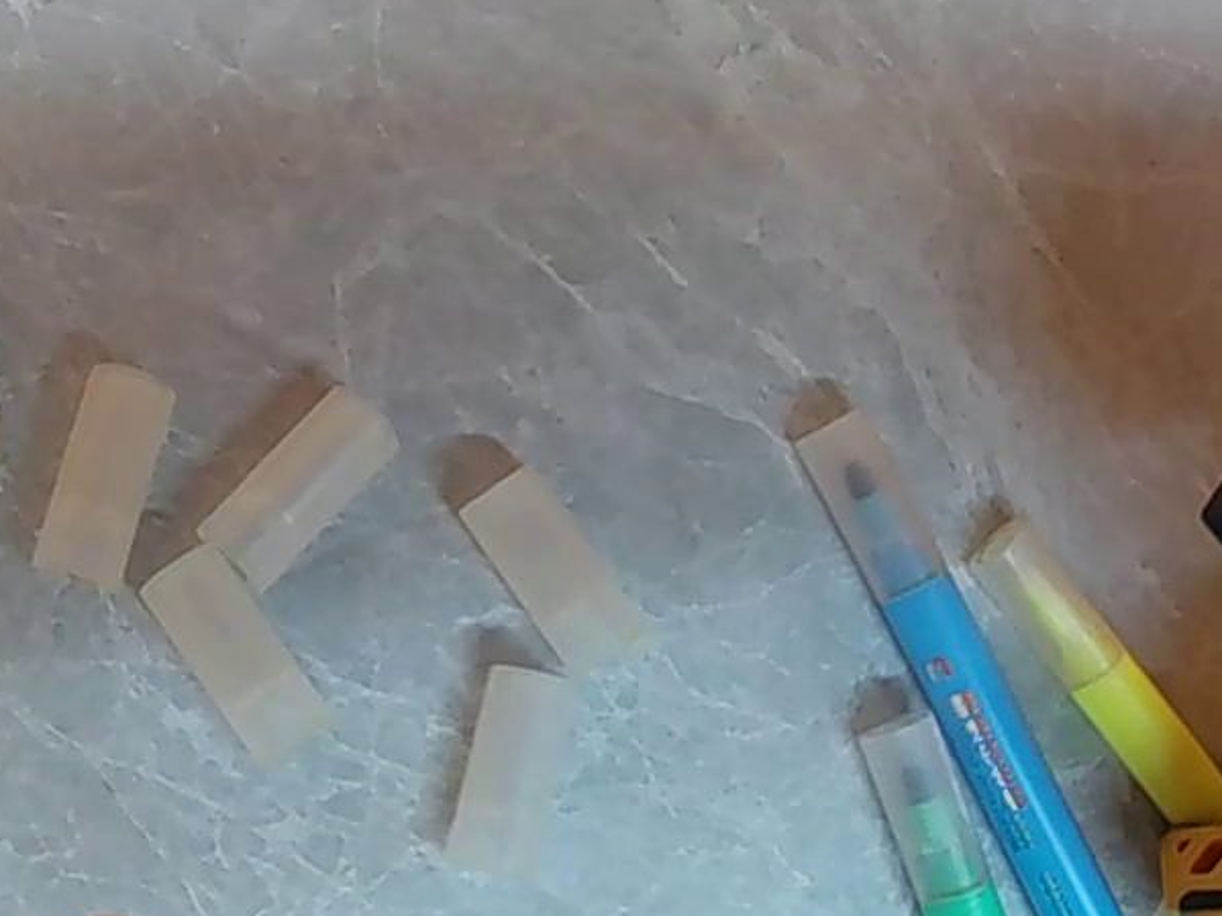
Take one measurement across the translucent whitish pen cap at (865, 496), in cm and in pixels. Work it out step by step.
True size: about 3.5 cm
Opposite edges: (828, 425), (914, 587)
Apparent size = sqrt((914 - 828)^2 + (587 - 425)^2) = 183 px
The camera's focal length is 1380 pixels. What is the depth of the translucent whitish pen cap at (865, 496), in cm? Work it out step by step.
Distance from the camera = focal length * true size / apparent size = 1380 * 3.5 / 183 = 26.4 cm
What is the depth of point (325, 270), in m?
0.245
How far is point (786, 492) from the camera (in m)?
0.262
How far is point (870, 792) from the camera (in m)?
0.249
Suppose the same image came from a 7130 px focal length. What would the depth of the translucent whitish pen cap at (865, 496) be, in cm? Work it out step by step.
Distance from the camera = focal length * true size / apparent size = 7130 * 3.5 / 183 = 136.4 cm
